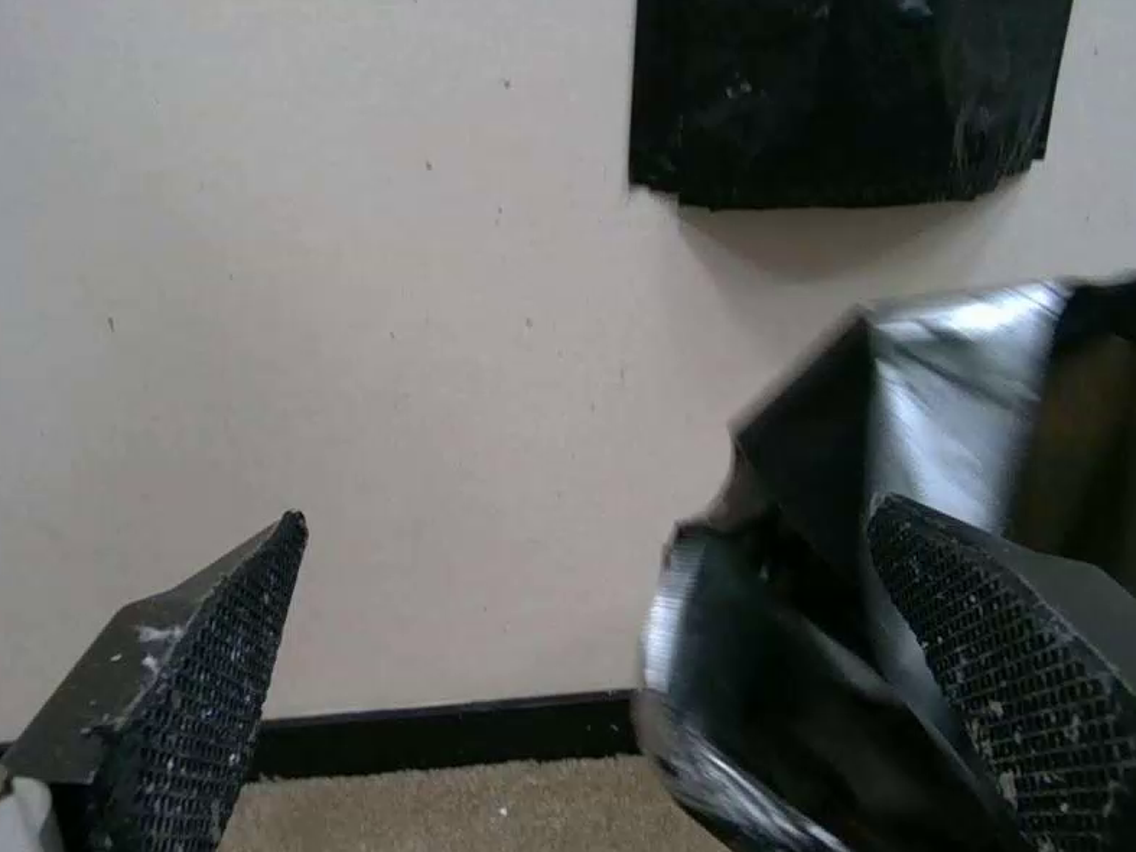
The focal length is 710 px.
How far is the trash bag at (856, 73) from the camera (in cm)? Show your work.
Real span ≈ 31.4 cm
Edge pixels: (634, 73), (1057, 73)
Span in pixels = 1057 - 634 = 423 px
Depth = focal length · real span / span in pixels = 710 · 31.4 / 423 = 52.7 cm
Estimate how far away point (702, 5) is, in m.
0.489
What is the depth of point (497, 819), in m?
0.644
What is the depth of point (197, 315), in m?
0.560
